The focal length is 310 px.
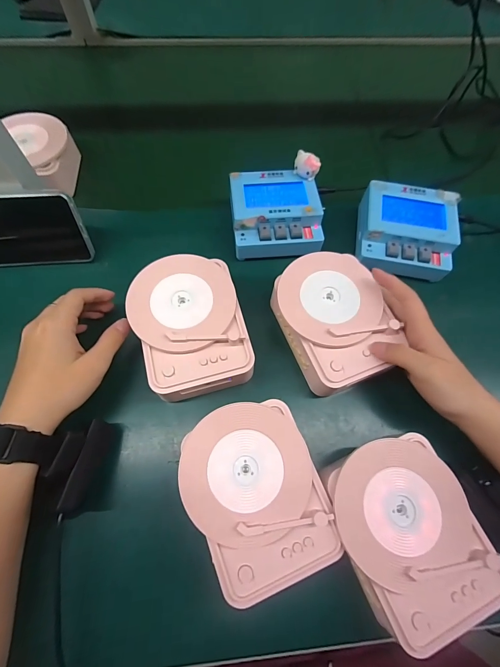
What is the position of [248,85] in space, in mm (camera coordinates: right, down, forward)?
(-4, -486, 607)

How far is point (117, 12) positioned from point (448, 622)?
107.7cm

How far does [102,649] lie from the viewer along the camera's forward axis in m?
0.234

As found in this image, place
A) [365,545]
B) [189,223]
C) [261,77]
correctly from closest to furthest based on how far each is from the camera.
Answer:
[365,545] < [189,223] < [261,77]

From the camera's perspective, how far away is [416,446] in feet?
0.834

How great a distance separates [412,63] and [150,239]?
48.4cm

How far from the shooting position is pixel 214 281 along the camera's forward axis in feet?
0.995

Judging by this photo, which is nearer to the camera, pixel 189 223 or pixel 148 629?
pixel 148 629

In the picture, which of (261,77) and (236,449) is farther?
(261,77)

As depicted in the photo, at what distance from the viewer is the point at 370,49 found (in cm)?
50.2

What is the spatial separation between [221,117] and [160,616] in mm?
791

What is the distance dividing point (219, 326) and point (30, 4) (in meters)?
0.803

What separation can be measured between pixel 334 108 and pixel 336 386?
22.09 inches

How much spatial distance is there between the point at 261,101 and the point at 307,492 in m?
0.697

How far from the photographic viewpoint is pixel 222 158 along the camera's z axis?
0.612 metres

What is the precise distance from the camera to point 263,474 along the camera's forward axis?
0.791 feet

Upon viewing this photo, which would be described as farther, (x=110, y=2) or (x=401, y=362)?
(x=110, y=2)

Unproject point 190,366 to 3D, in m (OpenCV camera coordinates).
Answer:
(-0.054, 0.029, 0.277)

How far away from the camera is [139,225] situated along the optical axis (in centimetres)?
37.5

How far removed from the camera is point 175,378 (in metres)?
0.273

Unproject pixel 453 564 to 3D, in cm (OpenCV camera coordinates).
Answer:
(14.6, 16.6, 22.3)

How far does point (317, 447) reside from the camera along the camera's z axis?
0.296 meters

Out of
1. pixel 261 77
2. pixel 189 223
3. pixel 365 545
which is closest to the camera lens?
pixel 365 545
